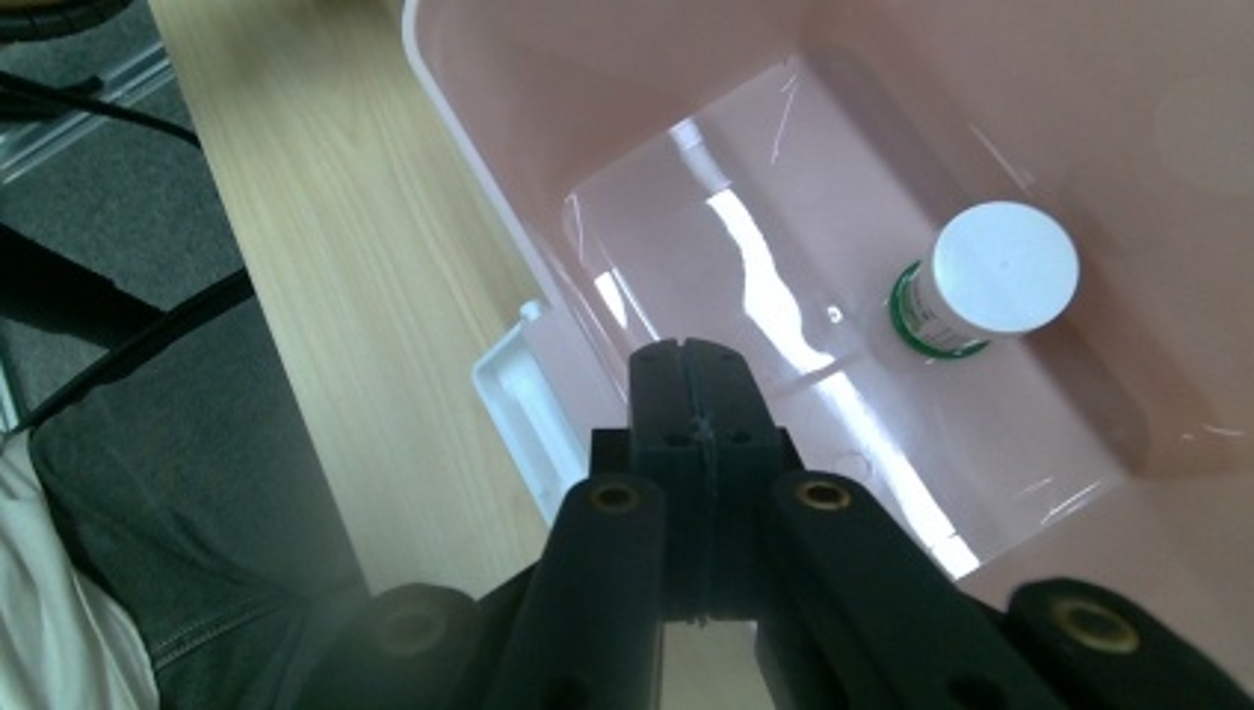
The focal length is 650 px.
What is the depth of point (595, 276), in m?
0.264
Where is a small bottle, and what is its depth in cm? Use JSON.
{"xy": [989, 288], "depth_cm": 18.6}
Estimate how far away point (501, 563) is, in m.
0.252
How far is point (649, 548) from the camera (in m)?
0.065
